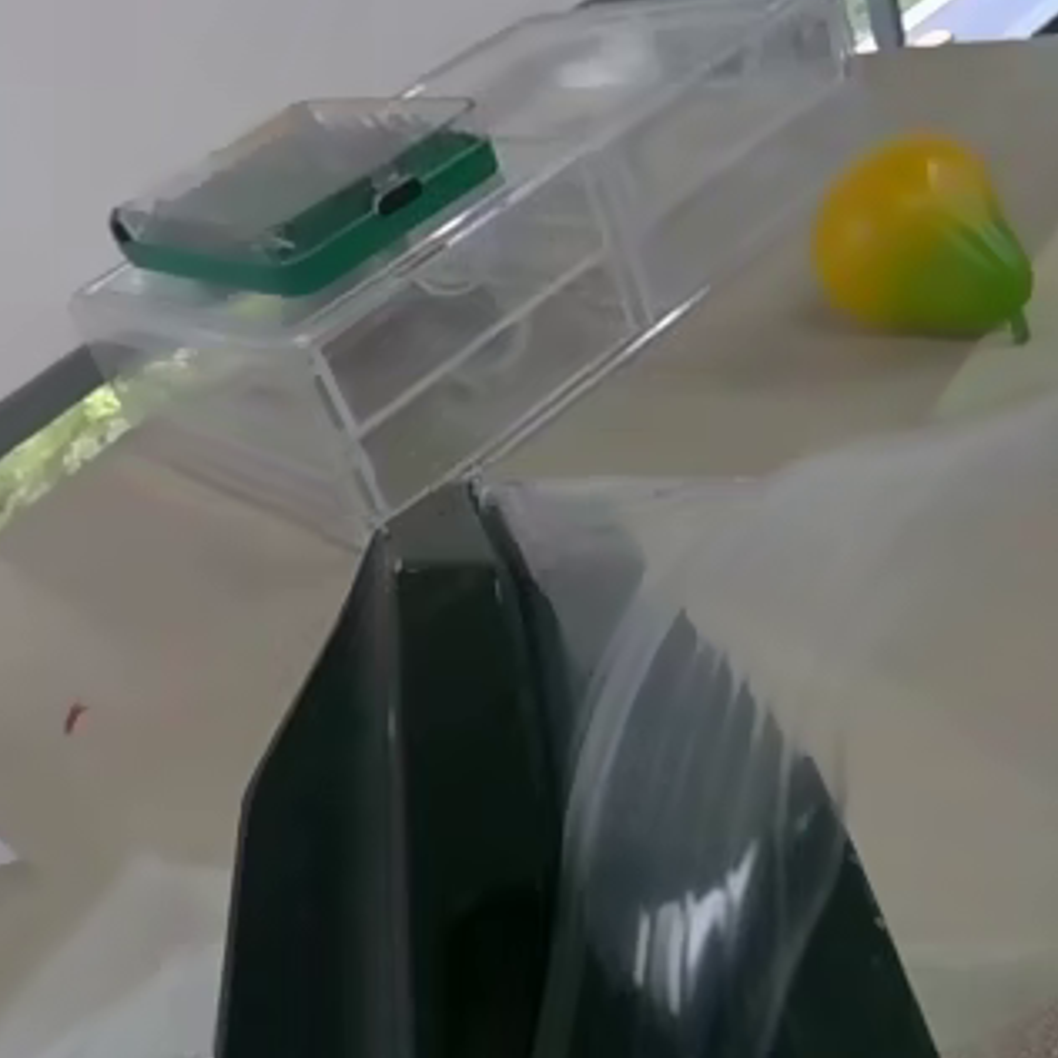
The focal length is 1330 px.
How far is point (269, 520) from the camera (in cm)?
51.3
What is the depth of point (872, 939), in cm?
6.5
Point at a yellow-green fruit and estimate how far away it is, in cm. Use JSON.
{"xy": [922, 232], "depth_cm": 43.3}
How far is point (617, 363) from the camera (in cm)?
51.4
